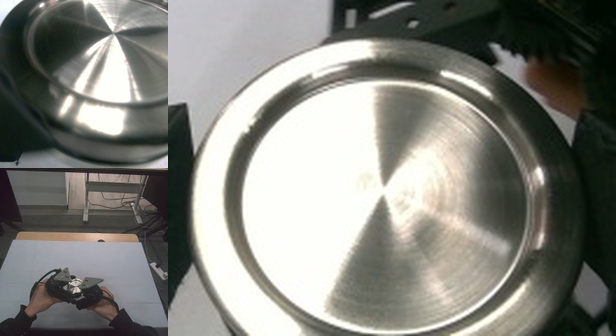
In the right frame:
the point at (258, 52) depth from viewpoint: 29 centimetres.
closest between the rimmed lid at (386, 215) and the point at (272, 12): The rimmed lid at (386, 215).
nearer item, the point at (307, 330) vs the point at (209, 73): The point at (307, 330).
